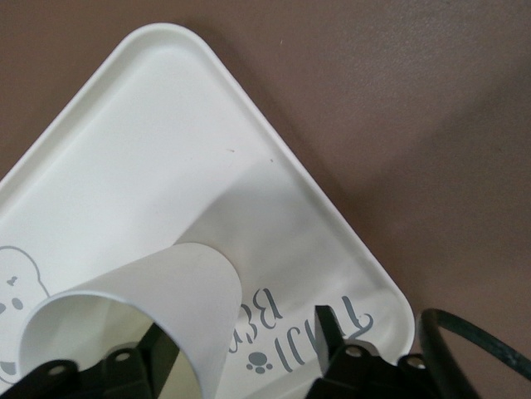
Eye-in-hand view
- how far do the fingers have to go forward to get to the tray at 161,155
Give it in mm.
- 29 millimeters
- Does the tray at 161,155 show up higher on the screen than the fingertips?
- yes
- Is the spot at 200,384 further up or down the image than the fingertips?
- down
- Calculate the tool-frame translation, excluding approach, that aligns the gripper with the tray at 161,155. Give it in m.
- left: 0.049 meters; up: 0.083 meters
